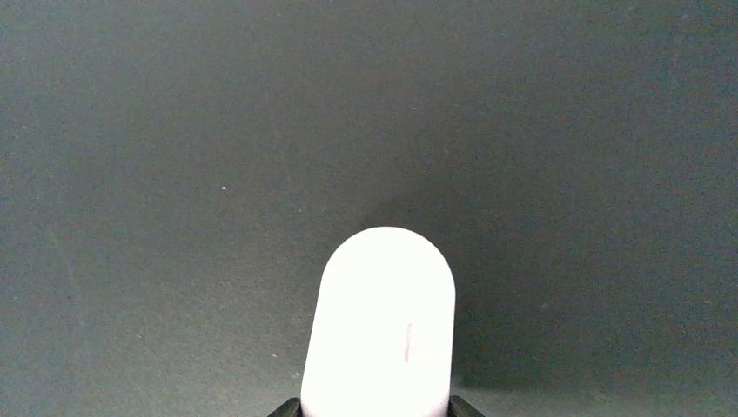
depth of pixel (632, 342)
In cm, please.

Close to 11.3 centimetres.

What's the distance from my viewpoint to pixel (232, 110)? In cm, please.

It's roughly 14.7 centimetres from the lens.

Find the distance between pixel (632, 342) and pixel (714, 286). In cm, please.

Around 2.9 centimetres, point to point.

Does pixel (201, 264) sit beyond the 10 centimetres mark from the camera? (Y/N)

Y

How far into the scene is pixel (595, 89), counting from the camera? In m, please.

About 0.125 metres from the camera.

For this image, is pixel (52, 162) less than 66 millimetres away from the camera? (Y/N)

N

